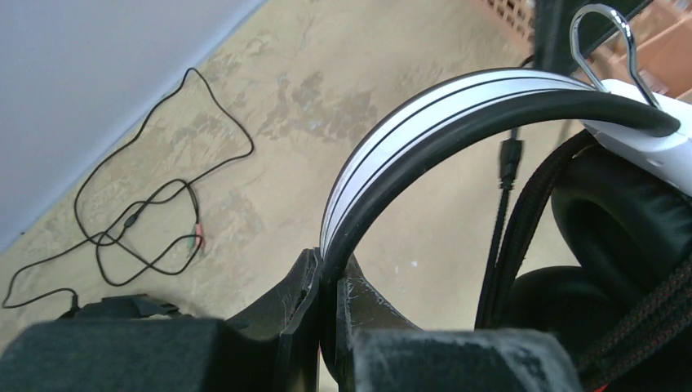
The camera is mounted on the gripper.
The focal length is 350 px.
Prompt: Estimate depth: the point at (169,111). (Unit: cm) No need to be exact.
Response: 56

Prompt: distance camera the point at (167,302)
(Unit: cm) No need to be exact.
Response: 43

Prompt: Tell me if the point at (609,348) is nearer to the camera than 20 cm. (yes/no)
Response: Yes

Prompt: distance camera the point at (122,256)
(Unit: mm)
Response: 492

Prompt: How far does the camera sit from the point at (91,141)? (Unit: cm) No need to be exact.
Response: 56

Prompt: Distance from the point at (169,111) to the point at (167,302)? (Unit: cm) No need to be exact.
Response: 31

